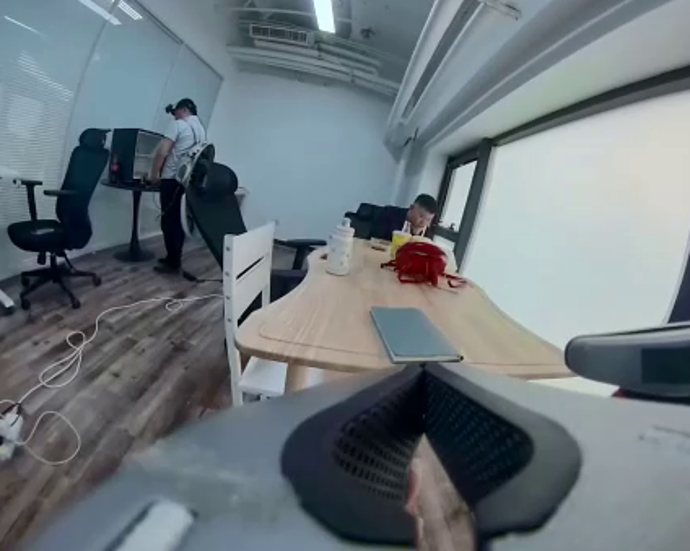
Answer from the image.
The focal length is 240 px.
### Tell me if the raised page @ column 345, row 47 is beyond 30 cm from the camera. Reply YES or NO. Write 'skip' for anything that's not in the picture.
skip

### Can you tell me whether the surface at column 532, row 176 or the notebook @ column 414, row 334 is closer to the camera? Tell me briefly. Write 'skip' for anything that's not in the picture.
The notebook @ column 414, row 334 is nearer the lens.

